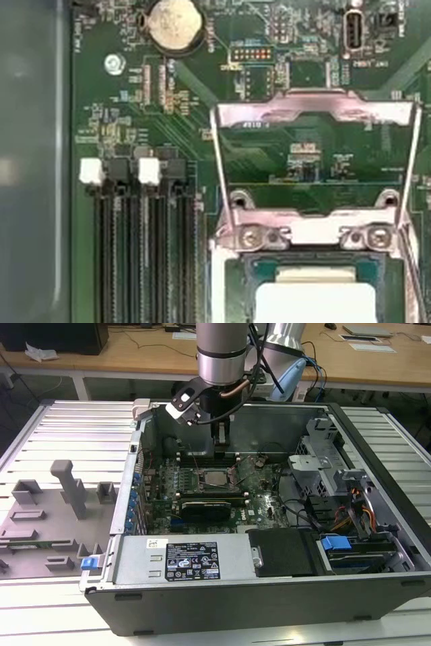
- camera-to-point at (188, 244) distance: 23.6 centimeters.
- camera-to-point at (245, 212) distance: 23.3 centimeters.
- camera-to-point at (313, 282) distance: 22.3 centimeters.
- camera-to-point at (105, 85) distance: 24.2 centimeters.
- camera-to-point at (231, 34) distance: 23.6 centimeters.
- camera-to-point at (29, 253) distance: 21.5 centimeters.
